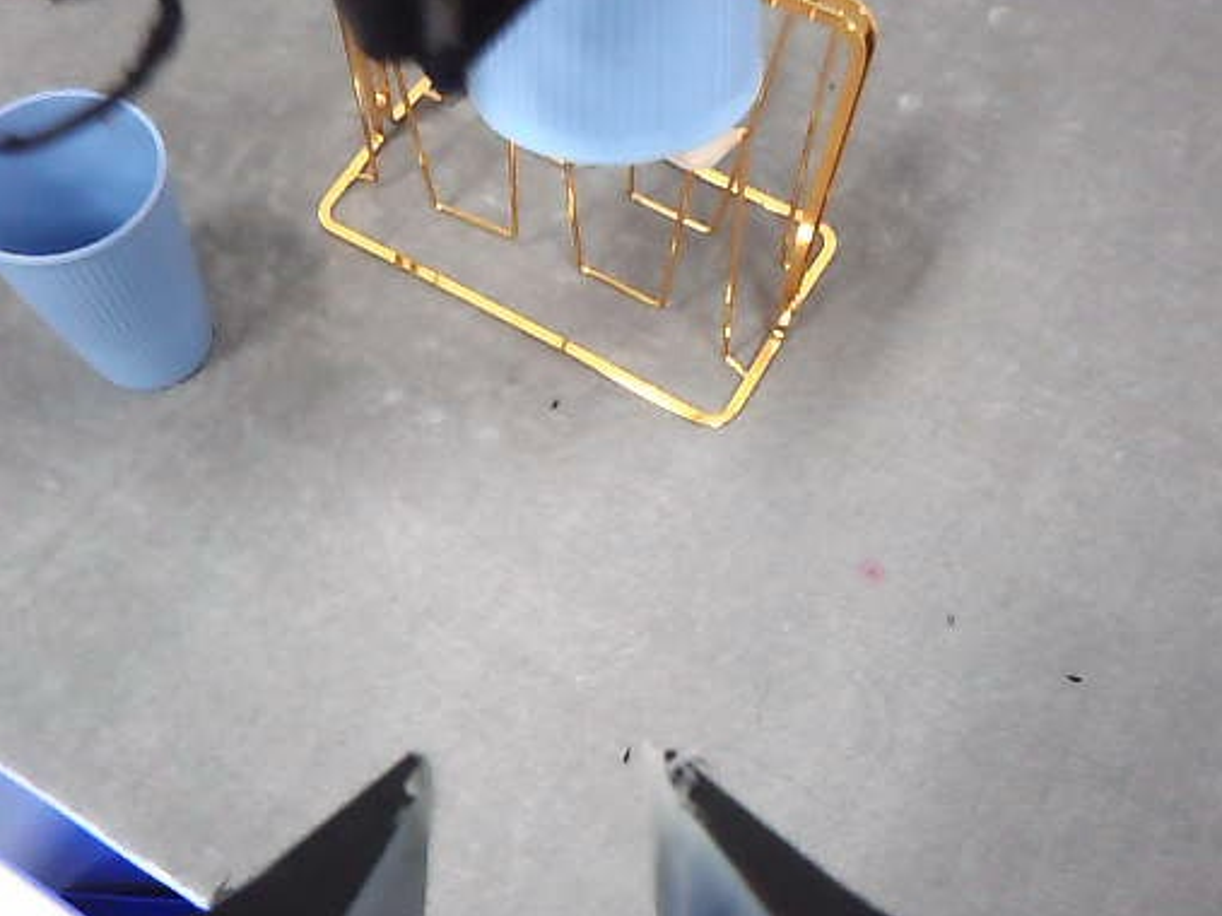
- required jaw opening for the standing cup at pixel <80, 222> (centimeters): 7.0
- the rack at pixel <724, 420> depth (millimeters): 488
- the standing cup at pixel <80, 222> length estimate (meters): 0.099
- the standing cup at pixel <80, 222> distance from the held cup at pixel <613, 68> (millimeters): 270
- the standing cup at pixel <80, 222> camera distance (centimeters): 46.3
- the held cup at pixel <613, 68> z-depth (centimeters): 30.3
